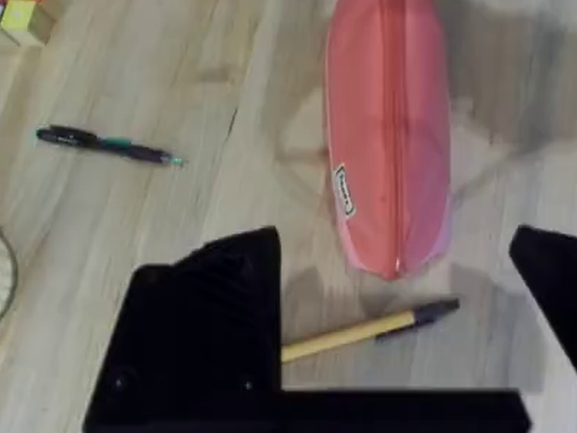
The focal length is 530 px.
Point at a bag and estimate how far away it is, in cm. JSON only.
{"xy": [388, 106], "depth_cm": 33.6}
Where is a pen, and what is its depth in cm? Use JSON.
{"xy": [58, 134], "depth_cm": 47.2}
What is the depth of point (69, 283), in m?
0.443
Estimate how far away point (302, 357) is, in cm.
39.1
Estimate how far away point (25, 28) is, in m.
0.486
